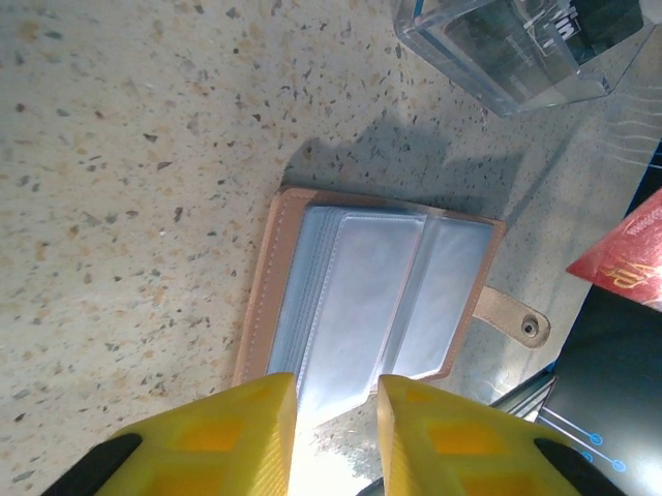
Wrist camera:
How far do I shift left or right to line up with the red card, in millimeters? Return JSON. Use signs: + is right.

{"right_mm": 125}

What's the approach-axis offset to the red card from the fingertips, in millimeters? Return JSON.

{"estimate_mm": 87}

